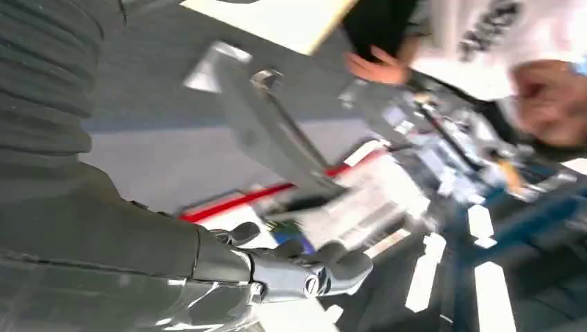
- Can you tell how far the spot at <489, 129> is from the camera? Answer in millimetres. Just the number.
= 1631
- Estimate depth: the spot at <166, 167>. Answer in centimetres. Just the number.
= 239.0
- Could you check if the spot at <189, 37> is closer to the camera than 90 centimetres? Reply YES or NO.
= NO
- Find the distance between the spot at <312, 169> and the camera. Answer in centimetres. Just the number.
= 148.0
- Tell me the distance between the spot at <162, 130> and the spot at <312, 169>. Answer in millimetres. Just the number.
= 1123
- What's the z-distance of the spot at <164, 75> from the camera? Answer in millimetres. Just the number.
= 1629
